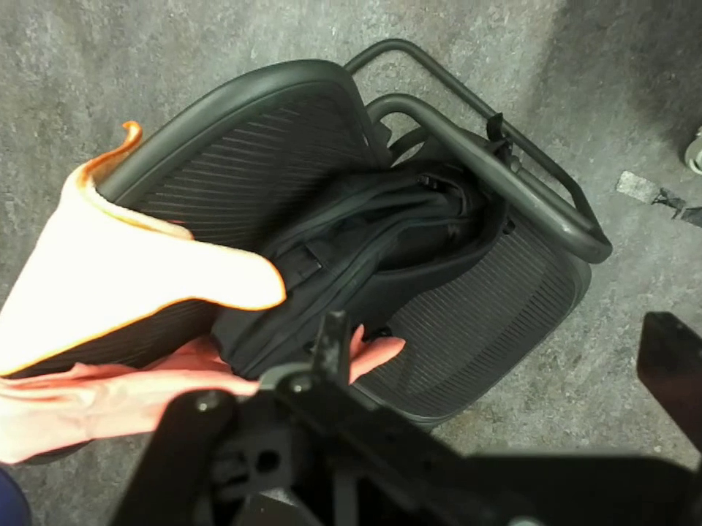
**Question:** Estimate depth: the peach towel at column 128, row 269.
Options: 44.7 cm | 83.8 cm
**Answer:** 44.7 cm

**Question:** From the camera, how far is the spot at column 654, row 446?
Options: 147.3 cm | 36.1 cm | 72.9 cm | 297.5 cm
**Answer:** 147.3 cm

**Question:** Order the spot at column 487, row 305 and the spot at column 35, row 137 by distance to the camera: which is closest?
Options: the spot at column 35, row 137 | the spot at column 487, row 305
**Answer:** the spot at column 487, row 305

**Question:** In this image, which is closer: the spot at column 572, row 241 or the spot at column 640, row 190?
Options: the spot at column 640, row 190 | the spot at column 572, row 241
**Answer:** the spot at column 572, row 241

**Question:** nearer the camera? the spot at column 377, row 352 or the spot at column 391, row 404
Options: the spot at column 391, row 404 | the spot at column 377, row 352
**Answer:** the spot at column 377, row 352

